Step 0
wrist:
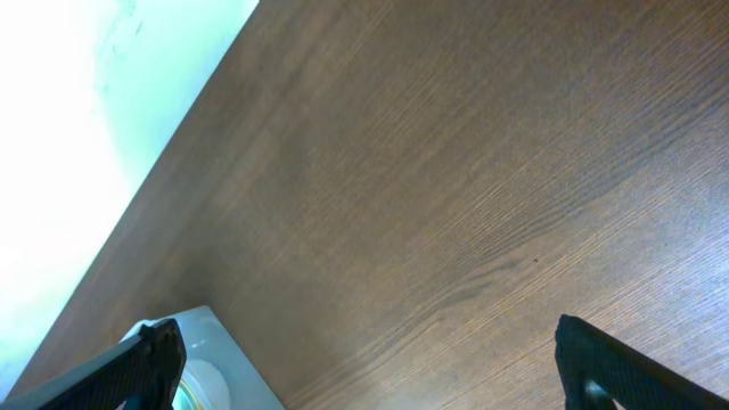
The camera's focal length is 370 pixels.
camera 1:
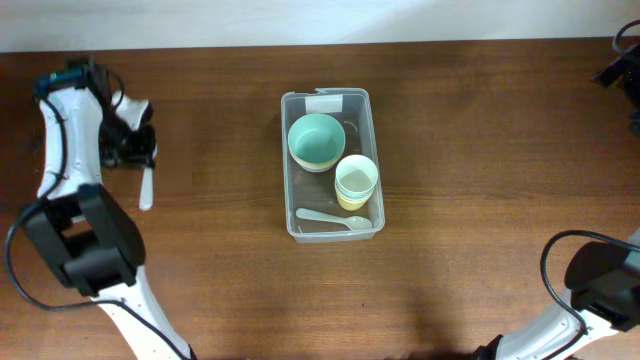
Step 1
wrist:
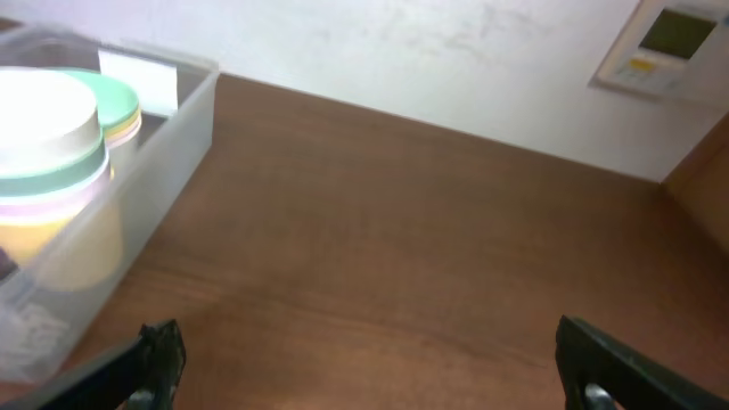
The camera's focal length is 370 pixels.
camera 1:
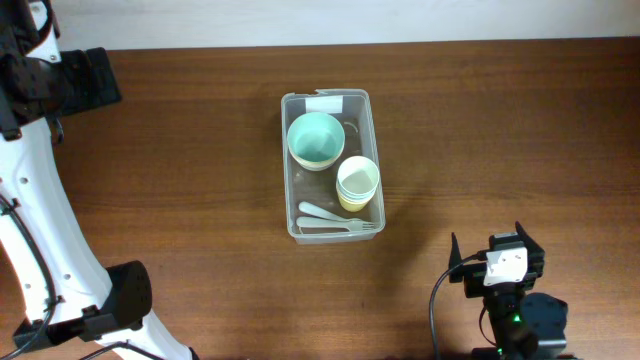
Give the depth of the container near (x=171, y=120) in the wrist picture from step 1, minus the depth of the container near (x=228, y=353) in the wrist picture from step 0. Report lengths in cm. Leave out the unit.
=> -18.7
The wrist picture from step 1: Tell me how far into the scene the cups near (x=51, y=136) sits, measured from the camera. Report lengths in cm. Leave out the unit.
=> 18.6
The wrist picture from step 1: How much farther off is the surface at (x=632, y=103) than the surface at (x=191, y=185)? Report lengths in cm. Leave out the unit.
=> 19.5
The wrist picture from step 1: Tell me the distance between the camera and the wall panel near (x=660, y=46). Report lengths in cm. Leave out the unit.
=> 52.3
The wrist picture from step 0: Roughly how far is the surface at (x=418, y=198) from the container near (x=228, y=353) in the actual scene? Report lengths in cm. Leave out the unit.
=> 32.5
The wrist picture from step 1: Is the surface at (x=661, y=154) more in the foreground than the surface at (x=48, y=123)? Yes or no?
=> No
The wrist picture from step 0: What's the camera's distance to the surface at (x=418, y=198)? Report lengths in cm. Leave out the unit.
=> 38.8
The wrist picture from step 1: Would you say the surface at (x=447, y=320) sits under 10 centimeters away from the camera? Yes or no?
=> No
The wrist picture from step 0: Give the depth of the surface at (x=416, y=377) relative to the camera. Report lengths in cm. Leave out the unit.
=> 40.4
